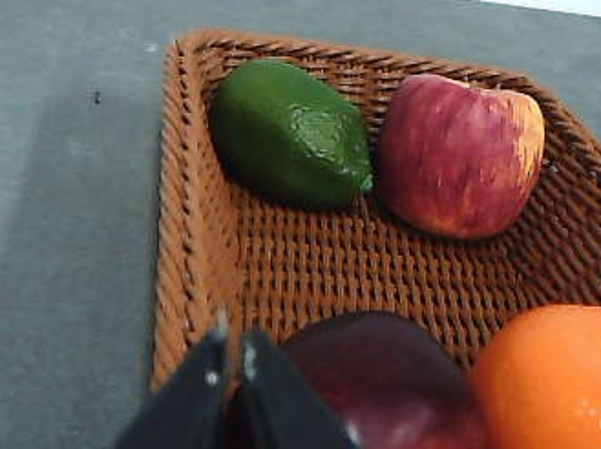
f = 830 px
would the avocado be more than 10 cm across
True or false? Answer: false
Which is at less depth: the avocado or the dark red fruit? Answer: the dark red fruit
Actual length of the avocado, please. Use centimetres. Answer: 8.2 cm
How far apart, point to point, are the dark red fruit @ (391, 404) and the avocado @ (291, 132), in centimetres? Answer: 16.7 cm
